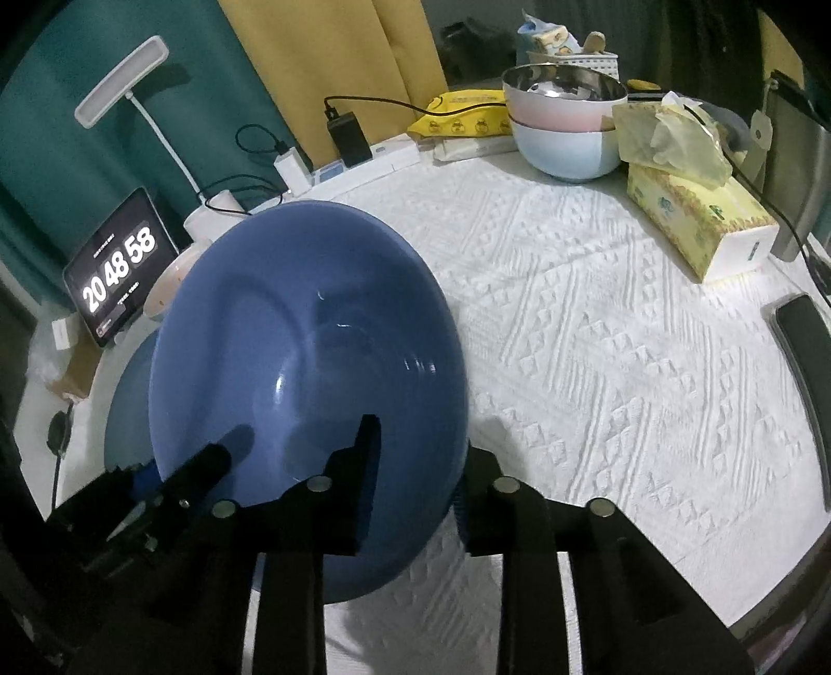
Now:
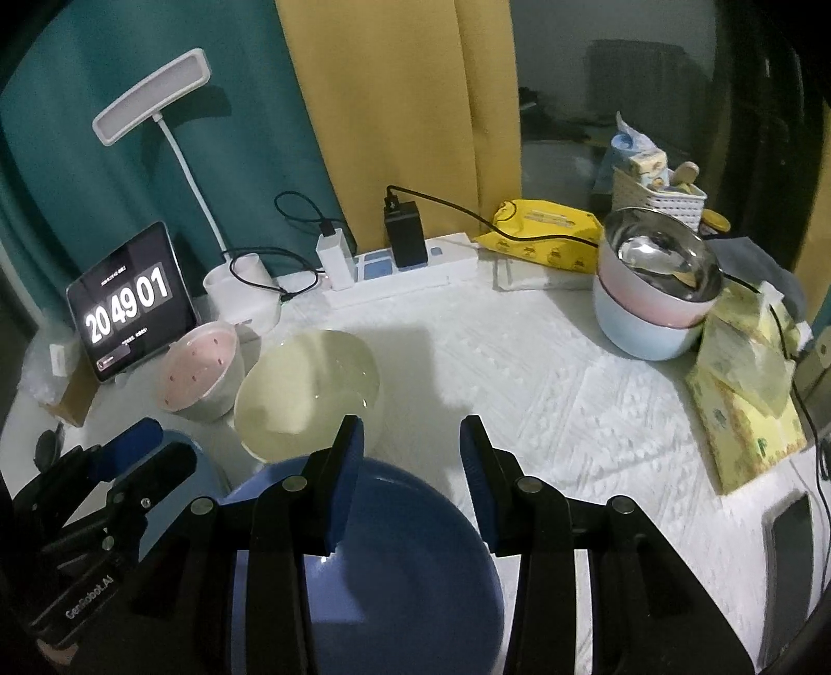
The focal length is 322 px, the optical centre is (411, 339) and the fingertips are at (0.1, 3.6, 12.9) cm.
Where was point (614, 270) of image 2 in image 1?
[516, 101]
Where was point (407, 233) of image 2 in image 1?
[350, 137]
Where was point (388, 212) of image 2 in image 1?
[330, 121]
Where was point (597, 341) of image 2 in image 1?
[531, 179]
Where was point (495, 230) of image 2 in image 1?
[423, 115]
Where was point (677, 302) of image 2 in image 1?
[576, 105]
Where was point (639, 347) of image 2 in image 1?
[565, 164]
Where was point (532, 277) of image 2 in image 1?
[464, 146]
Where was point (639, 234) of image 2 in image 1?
[543, 80]
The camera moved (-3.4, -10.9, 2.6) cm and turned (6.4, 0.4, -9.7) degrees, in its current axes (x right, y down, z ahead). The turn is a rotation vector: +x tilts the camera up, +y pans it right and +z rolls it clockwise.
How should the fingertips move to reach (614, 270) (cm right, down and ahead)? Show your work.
In image 1: (516, 101)
Lens distortion: too large to triangulate
Estimated depth ≈ 20.2 cm
Right of the camera ≈ 15.2 cm
Down from the camera ≈ -5.1 cm
Offset = (right, down, depth) − fingertips = (15.2, -5.1, 20.2) − (0.1, 3.6, 12.9) = (15.1, -8.7, 7.3) cm
Between the fingers? no
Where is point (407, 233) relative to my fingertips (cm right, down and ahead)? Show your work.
In image 1: (350, 137)
Lens distortion: too large to triangulate
Estimated depth ≈ 33.1 cm
Right of the camera ≈ -0.4 cm
Down from the camera ≈ -11.3 cm
Offset = (right, down, depth) − fingertips = (-0.4, -11.3, 33.1) − (0.1, 3.6, 12.9) = (-0.5, -14.9, 20.2) cm
Between the fingers? no
